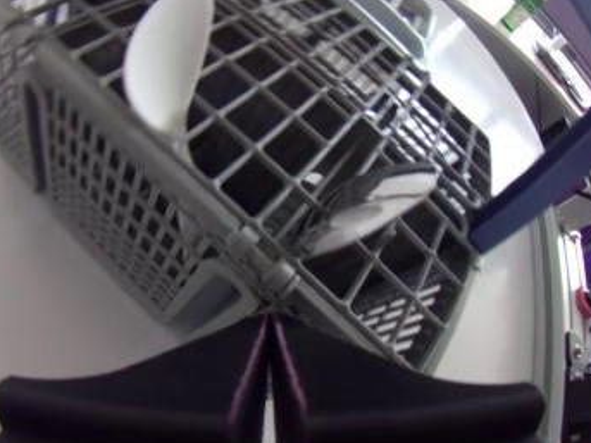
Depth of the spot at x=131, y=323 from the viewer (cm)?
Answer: 17.8
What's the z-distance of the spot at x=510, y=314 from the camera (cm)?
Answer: 33.9
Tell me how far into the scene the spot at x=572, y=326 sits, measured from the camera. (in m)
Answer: 0.333
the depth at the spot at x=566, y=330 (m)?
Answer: 0.318
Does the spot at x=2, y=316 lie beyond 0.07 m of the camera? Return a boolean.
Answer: true
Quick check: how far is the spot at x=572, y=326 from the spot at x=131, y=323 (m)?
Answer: 0.416
